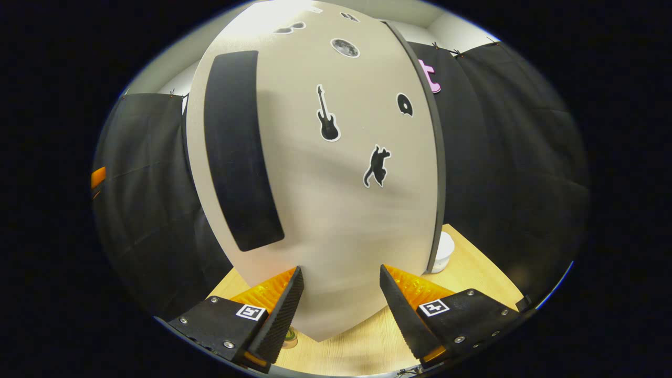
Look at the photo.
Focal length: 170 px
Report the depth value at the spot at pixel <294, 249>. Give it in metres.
0.138 metres
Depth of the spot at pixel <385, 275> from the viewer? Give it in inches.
5.1 inches
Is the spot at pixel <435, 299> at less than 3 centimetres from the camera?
no
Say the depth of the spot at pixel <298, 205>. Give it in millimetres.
132 millimetres
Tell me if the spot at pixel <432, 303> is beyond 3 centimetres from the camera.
yes
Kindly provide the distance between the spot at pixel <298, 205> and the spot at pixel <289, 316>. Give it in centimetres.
10.2 centimetres
